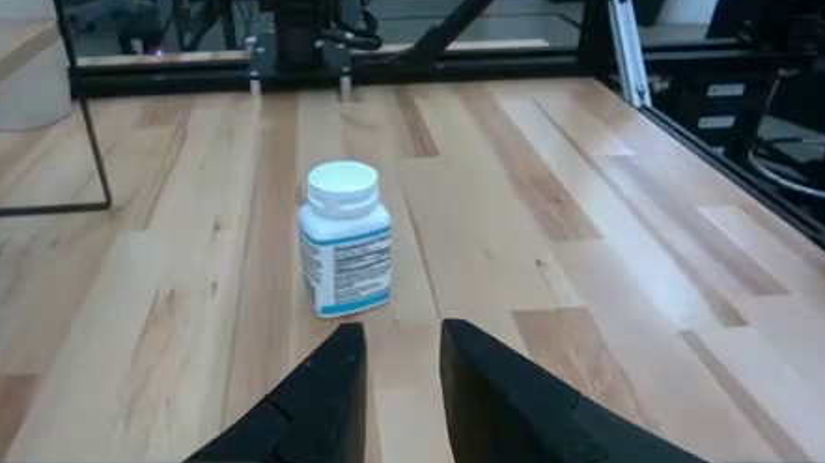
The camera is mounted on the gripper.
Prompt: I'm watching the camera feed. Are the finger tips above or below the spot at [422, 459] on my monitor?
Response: In the frame, the finger tips are above the spot at [422, 459].

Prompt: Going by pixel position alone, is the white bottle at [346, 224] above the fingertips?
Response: Yes.

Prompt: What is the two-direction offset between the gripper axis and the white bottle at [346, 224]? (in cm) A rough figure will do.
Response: Left: 1 centimetre, down: 5 centimetres.

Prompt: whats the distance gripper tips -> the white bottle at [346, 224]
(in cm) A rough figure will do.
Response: 23 centimetres.

